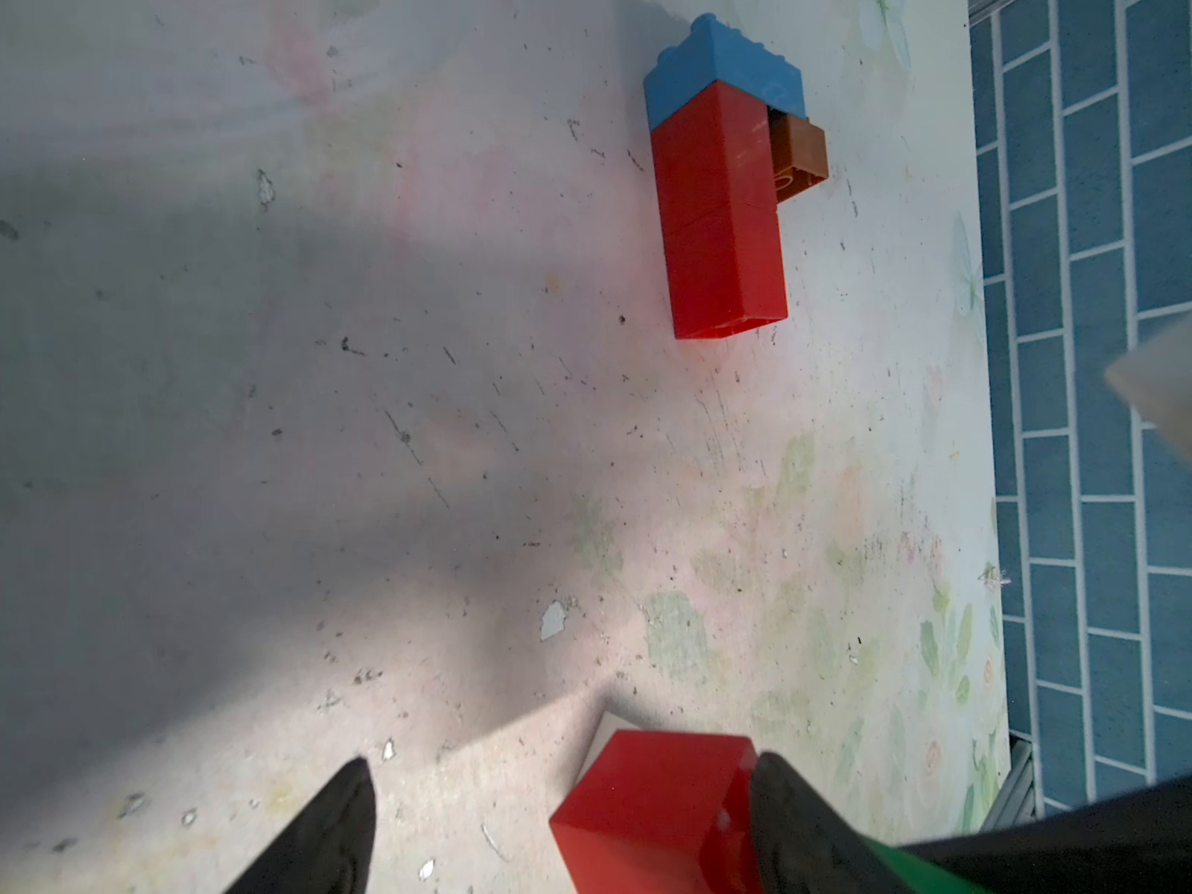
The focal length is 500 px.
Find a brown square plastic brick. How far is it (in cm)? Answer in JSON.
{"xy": [799, 141], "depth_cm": 20.2}
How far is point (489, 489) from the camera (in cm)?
14.9
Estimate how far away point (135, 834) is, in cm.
10.0
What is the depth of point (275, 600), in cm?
11.6
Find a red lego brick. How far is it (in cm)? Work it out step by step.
Pixel: (714, 138)
Opposite edges: (654, 162), (771, 147)
Size in pixels = √((771 − 654)² + (162 − 147)²) = 118 px
Physical size ≈ 4.3 cm
Distance from the camera = focal length × physical size ÷ size in pixels = 500 × 4.3 ÷ 118 = 18.2 cm
